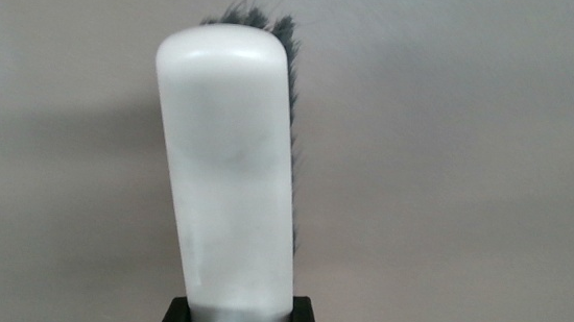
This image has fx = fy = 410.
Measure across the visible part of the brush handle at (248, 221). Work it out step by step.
Real span: about 4.1 cm
Edges: (177, 227), (292, 218)
Span in pixels = sqrt((292 - 177)^2 + (227 - 218)^2) = 115 px
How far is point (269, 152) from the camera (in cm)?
13.6
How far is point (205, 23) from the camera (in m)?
0.18
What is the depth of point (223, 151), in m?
0.13
